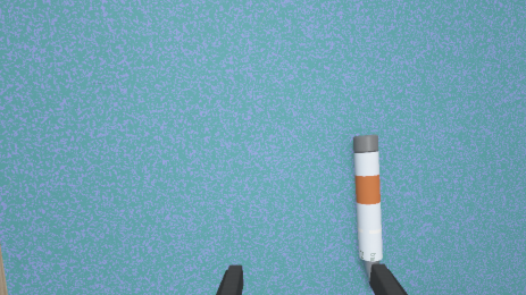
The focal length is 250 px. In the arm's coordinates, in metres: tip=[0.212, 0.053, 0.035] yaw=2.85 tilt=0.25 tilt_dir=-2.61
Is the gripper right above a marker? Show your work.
Marker: at (368, 200)
Spot straight below the gripper: (276, 219)
Error right in the picture ≈ 0.061 m
Error up in the picture ≈ 0.014 m
Picture right, in the arm's axes = (cos(yaw), sin(yaw)) = (cos(2.85), sin(2.85)) = (-0.958, 0.287)
Picture up, in the arm's axes = (-sin(yaw), cos(yaw)) = (-0.287, -0.958)
Move = error right · picture right + error up · picture up = 0.061 · (-0.958, 0.287) + 0.014 · (-0.287, -0.958) = (-0.062, 0.004) m
New position = tip + move = (0.212, 0.053) + (-0.062, 0.004) = (0.150, 0.057) m
Length of the move = √((-0.062)² + 0.004²) = 0.062 m
Lined up (within 0.02 m)? 0.062 ≥ 0.02, so no
